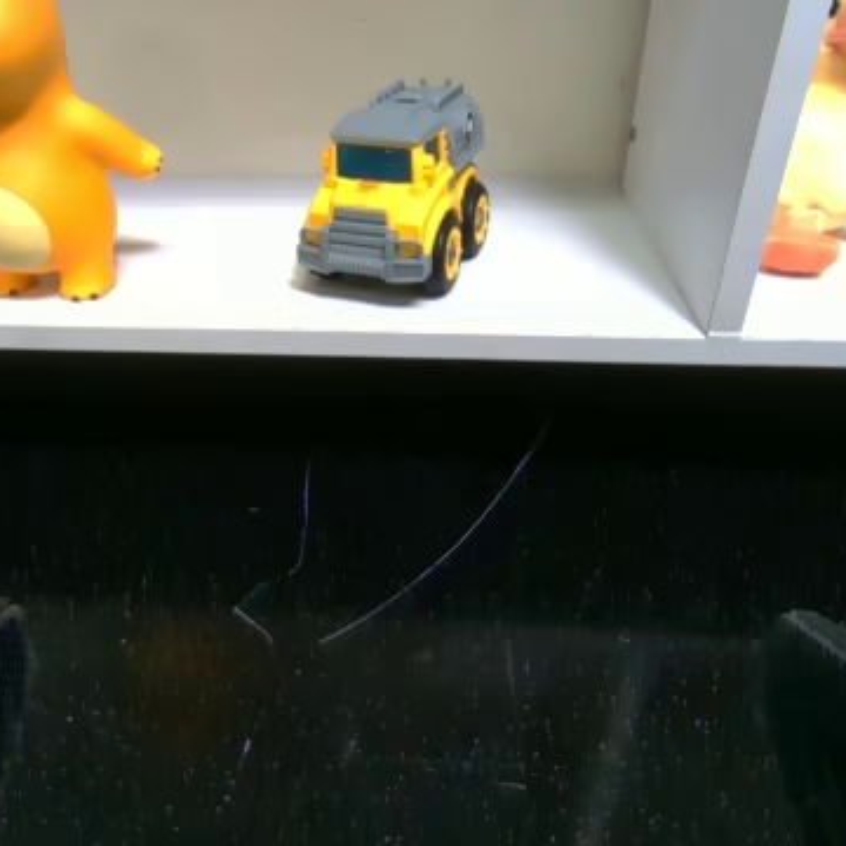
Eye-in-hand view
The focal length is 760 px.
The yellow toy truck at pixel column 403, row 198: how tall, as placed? 6.9 cm
